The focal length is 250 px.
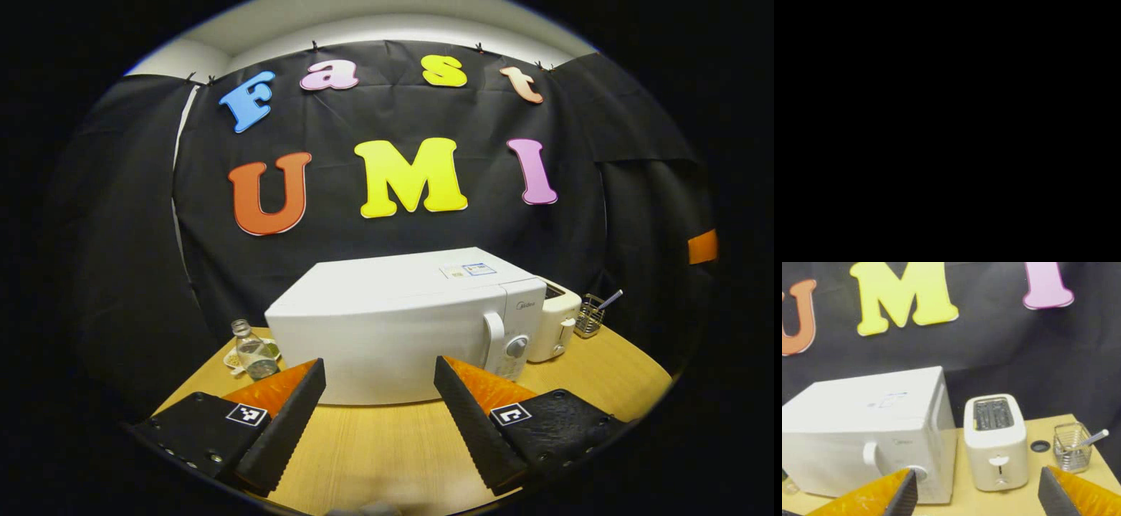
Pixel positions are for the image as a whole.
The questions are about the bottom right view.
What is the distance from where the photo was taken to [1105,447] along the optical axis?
3.013 feet

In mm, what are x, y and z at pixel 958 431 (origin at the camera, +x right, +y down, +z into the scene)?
(22, 152, 772)

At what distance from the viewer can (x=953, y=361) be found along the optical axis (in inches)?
32.32

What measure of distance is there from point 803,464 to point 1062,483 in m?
0.549

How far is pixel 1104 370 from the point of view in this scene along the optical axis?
764mm

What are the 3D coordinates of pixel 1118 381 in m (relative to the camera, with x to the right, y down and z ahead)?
(0.628, -0.024, 0.772)

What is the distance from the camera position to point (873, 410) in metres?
0.453

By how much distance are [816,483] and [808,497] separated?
0.089 meters

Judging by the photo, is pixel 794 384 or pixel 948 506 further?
pixel 794 384

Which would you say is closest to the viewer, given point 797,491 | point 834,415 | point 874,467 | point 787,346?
point 874,467

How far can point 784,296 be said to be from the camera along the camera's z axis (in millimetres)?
743

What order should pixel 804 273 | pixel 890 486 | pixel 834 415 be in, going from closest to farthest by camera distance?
1. pixel 890 486
2. pixel 834 415
3. pixel 804 273

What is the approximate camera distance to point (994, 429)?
1.599 ft

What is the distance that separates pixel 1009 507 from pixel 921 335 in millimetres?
637

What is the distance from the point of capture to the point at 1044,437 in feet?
2.177

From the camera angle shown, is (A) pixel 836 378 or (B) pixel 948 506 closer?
(B) pixel 948 506

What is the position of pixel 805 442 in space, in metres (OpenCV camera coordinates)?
(-0.299, 0.126, 0.428)

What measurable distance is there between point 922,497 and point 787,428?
0.326 m

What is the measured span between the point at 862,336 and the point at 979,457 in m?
0.622

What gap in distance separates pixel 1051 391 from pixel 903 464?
2.028 ft

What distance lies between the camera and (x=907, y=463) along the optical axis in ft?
1.360

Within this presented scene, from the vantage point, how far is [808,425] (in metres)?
0.433

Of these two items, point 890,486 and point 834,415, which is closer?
point 890,486
